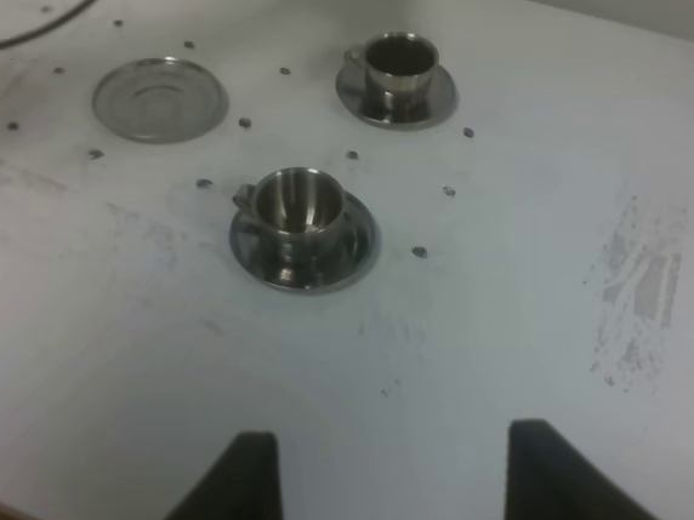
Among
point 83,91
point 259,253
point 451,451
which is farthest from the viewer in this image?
point 83,91

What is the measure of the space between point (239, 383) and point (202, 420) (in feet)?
0.096

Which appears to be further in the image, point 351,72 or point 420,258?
point 351,72

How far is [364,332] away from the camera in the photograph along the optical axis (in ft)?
1.433

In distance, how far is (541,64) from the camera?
2.069 feet

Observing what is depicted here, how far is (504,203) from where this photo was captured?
51.6 cm

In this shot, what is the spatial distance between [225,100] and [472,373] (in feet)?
0.979

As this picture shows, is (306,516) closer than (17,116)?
Yes

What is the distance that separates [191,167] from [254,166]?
0.146ft

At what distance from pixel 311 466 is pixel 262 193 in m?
0.171

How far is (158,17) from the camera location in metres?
0.651

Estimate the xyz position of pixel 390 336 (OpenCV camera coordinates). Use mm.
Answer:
(26, 46, 436)

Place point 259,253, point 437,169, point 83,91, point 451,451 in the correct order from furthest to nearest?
point 83,91 > point 437,169 > point 259,253 > point 451,451

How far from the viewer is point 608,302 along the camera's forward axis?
0.459 metres

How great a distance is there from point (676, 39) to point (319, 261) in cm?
42.8

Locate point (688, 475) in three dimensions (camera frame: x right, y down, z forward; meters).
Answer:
(0.049, 0.031, 0.105)

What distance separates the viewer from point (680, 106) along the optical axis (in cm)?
59.9

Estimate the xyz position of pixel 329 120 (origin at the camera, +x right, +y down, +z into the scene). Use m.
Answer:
(-0.014, -0.108, 0.568)

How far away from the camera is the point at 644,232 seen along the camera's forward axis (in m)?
0.501

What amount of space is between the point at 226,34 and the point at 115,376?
34.6 centimetres

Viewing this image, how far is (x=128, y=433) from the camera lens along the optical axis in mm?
388

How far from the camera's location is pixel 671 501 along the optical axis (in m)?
0.112

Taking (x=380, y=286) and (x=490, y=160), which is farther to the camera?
(x=490, y=160)
